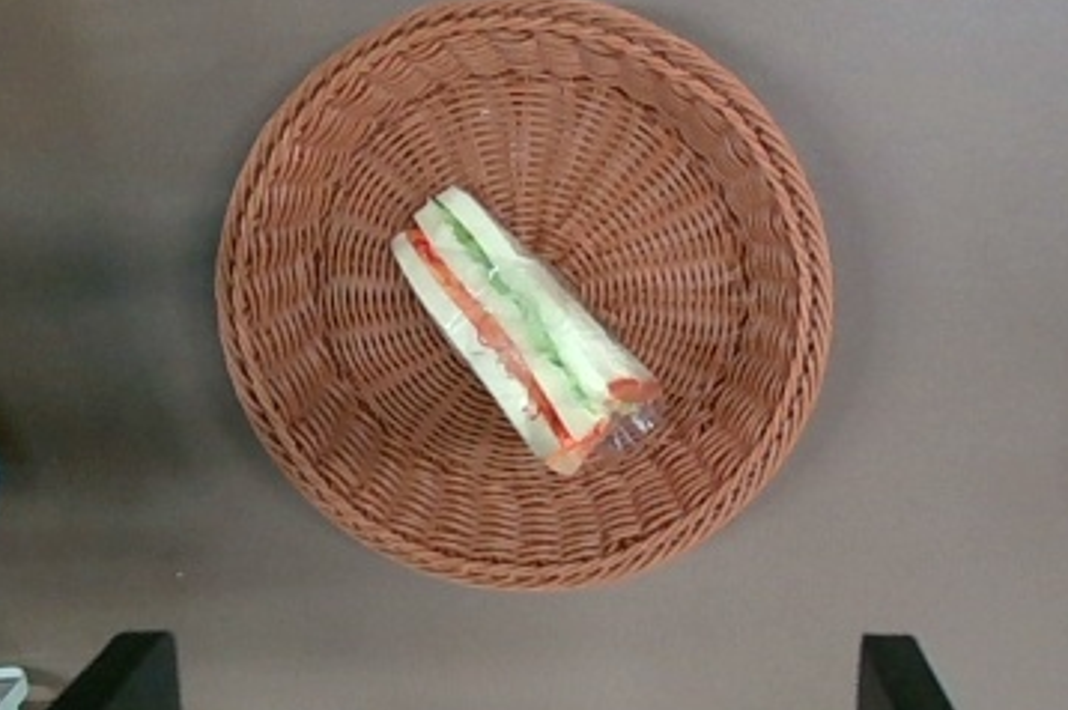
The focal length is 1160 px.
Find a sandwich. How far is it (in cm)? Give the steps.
Position in the image: (523, 329)
Edges: (478, 376), (564, 290)
Size in pixels = √((564 - 478)² + (376 - 290)²) = 122 px
Actual size ≈ 5.4 cm
Depth = focal length × actual size / size in pixels = 1160 × 5.4 / 122 = 51.3 cm
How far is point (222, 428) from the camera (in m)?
0.626
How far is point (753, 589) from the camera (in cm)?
64.3
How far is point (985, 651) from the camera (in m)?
0.649
